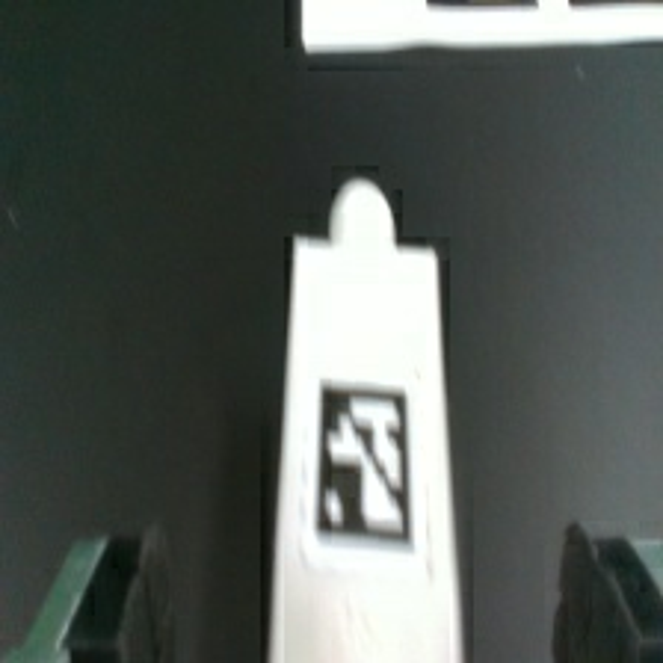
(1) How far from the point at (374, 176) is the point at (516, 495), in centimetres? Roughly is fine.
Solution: Looks like 8 cm.
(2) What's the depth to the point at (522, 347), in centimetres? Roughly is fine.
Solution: The camera is 15 cm from the point at (522, 347).
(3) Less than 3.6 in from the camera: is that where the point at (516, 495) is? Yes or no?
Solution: no
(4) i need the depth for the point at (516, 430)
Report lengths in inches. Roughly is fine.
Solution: It's about 5 in away.
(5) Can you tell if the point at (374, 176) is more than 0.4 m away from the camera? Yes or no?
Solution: no
